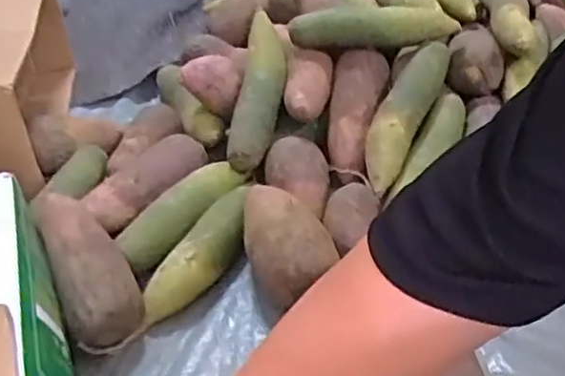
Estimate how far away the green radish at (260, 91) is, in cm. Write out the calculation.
Edge pixels: (269, 18), (238, 171)
Physical size ≈ 19.1 cm
Size in the image = √((269 − 238)² + (171 − 18)²) = 156 px
Focal length ≈ 660 px
Depth = focal length × physical size / size in the image = 660 × 19.1 / 156 = 80.8 cm
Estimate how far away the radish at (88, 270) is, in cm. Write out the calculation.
Edge pixels: (60, 194), (107, 346)
Physical size ≈ 15.3 cm
Size in the image = √((107 − 60)² + (346 − 194)²) = 159 px
Depth = focal length × physical size / size in the image = 660 × 15.3 / 159 = 63.5 cm
